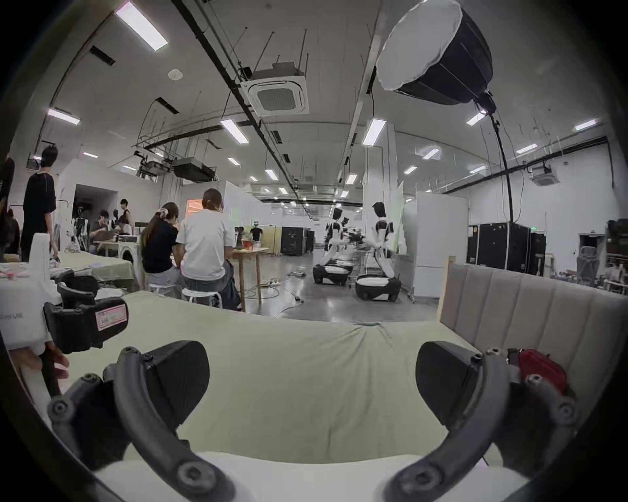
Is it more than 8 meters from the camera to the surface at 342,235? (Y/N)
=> N
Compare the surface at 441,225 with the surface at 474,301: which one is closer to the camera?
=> surface at 474,301
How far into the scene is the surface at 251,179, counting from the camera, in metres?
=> 7.63
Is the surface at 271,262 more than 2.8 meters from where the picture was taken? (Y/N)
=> Y
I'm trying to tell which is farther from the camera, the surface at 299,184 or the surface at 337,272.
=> surface at 299,184
